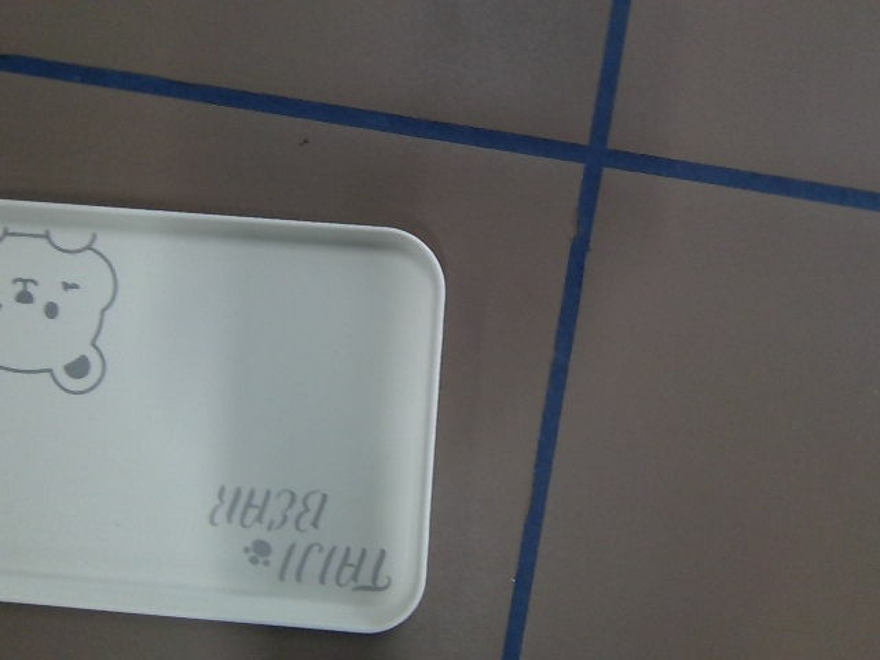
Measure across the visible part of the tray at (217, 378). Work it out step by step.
Real span ≈ 22.7 cm
Edge pixels: (196, 617), (225, 216)
Span in pixels = √((225 - 196)² + (617 - 216)²) = 402 px
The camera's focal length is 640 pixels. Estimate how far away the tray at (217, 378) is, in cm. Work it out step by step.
Depth = focal length · real span / span in pixels = 640 · 22.7 / 402 = 36.1 cm
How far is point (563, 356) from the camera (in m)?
0.356
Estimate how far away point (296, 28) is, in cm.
34.7
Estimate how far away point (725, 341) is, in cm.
35.5
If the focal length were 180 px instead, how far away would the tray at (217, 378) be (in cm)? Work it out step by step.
Depth = focal length · real span / span in pixels = 180 · 22.7 / 402 = 10.2 cm
